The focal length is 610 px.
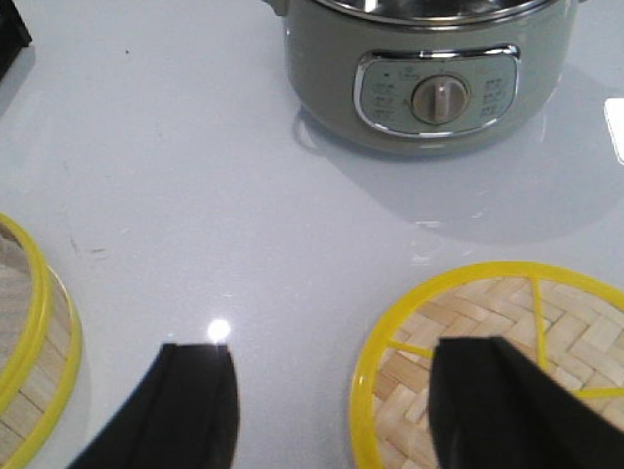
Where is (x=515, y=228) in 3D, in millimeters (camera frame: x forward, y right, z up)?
(477, 158, 5)

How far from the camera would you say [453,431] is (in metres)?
0.094

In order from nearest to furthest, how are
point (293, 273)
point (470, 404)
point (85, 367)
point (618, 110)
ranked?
point (470, 404) < point (85, 367) < point (293, 273) < point (618, 110)

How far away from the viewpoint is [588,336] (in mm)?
382

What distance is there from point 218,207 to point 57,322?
0.520ft

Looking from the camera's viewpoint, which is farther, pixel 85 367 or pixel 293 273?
pixel 293 273

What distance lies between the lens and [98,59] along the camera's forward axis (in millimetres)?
651

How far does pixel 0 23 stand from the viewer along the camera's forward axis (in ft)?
2.076

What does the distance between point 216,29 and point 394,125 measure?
30.1 centimetres

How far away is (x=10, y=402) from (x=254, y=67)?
395 millimetres

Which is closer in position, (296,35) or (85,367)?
(85,367)

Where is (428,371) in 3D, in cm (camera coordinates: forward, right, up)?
(37.6, 7.1, -8.3)

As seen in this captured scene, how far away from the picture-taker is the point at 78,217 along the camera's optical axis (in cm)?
51.2

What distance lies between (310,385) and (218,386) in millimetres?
320

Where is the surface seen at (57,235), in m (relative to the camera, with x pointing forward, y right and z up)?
(0.500, -0.206, -0.001)

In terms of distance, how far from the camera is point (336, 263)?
0.467 meters

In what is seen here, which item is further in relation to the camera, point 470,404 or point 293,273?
point 293,273

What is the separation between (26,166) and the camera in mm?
554

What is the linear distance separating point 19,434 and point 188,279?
0.149 m

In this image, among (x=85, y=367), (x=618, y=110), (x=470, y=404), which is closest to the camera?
(x=470, y=404)

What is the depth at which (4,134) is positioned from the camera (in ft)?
1.910

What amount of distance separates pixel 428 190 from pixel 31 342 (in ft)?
1.027

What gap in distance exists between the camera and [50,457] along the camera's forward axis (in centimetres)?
38.9
